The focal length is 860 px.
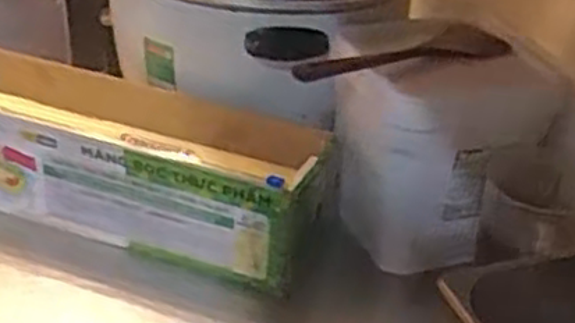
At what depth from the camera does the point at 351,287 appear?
3.079 feet

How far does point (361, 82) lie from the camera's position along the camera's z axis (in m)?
0.96

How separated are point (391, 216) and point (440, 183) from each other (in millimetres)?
117

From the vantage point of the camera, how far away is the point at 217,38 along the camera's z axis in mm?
1099

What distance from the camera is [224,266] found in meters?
1.00

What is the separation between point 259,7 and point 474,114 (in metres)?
0.29

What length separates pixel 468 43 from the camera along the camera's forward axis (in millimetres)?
1051

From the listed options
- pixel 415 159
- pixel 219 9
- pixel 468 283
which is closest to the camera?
pixel 468 283

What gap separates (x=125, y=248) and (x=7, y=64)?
1.004 feet

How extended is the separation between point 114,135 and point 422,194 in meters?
0.36

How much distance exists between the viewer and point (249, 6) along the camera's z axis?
1064mm

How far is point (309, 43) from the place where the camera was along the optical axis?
42.47 inches

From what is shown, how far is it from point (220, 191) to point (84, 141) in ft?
0.54

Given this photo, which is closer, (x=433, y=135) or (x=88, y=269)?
(x=433, y=135)

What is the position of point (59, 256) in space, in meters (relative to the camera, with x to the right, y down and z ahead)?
(-0.273, 0.116, 1.065)

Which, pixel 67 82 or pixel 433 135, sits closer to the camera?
pixel 433 135

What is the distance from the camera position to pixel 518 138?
3.333 ft

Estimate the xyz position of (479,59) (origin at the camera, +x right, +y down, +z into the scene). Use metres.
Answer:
(0.235, -0.126, 1.036)

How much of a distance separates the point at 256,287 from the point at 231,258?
0.04 metres

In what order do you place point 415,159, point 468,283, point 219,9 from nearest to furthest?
point 468,283
point 415,159
point 219,9

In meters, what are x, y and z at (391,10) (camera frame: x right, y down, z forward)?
(0.136, -0.197, 1.118)

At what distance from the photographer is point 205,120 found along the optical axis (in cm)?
109.8

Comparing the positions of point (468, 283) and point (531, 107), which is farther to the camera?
point (531, 107)
